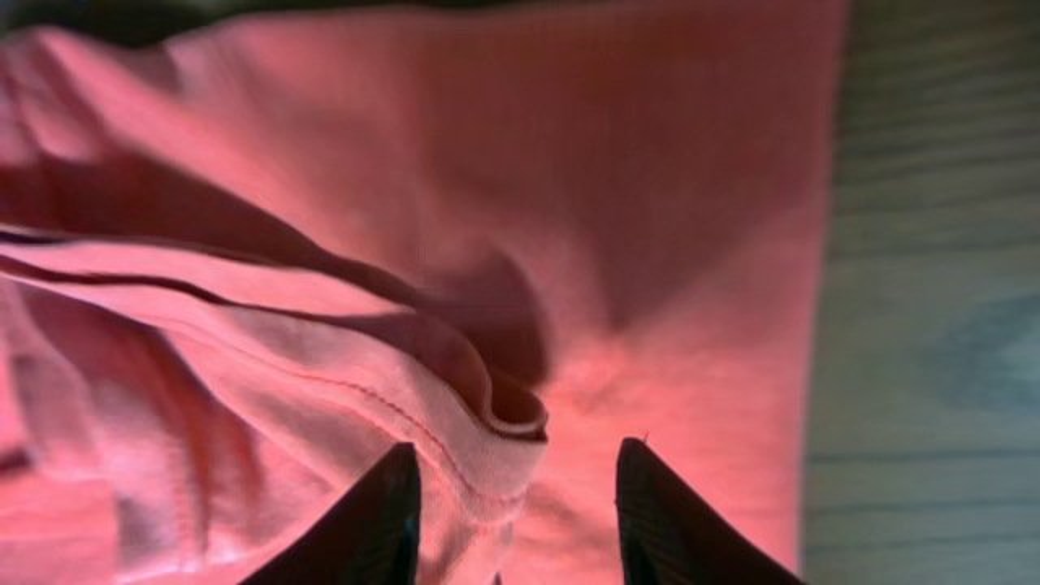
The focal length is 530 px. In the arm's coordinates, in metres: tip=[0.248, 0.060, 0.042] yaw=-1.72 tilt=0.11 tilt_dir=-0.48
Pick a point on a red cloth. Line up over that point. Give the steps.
Red cloth: pixel (387, 226)
Going straight down, the gripper lands at: (508, 348)
Error right in the picture ≈ -0.032 m
Error up in the picture ≈ 0.035 m
Picture right, in the arm's axes = (cos(yaw), sin(yaw)) = (cos(-1.72), sin(-1.72)) = (-0.149, -0.989)
Picture up, in the arm's axes = (-sin(yaw), cos(yaw)) = (0.989, -0.149)
Move = error right × picture right + error up × picture up = -0.032 × (-0.149, -0.989) + 0.035 × (0.989, -0.149) = (0.039, 0.026) m
Goal = tip + move = (0.248, 0.060) + (0.039, 0.026) = (0.287, 0.086) m
Distance to move = √(0.039² + 0.026²) = 0.047 m
Lined up already (within 0.02 m)? 0.047 ≥ 0.02, so no
